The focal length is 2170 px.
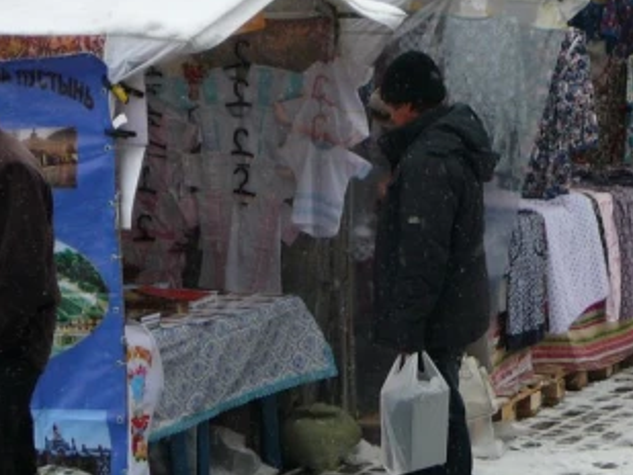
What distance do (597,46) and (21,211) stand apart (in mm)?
5426

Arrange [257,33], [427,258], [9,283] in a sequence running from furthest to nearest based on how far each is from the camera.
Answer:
[257,33] > [427,258] > [9,283]

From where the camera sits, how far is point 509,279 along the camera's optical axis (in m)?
9.68

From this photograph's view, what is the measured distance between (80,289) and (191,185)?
1901 millimetres

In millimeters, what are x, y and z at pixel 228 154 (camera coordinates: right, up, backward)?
(-386, 364, -9539)

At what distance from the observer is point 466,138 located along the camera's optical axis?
25.5 feet

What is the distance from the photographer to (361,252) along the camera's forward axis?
376 inches

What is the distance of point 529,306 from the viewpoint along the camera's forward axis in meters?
9.85

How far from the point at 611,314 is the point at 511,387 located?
98cm

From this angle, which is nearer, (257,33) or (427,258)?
(427,258)

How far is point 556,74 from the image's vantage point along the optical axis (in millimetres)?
10124

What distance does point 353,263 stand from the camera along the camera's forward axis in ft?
31.3

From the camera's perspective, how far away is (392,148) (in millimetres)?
7887

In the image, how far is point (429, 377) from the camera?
7.74 m

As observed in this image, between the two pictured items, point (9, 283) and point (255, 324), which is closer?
point (9, 283)

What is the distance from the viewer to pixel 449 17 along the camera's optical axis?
9.54 m

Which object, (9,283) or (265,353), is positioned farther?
(265,353)

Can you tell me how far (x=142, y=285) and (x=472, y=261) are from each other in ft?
7.06

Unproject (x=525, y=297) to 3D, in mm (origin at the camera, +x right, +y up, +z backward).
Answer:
(947, -274, -9806)

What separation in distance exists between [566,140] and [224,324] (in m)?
2.46

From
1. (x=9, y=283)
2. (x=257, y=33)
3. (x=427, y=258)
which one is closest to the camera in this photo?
(x=9, y=283)

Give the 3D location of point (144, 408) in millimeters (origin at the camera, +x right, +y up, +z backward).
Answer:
(-619, -616, -7839)

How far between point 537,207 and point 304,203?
1.33 metres
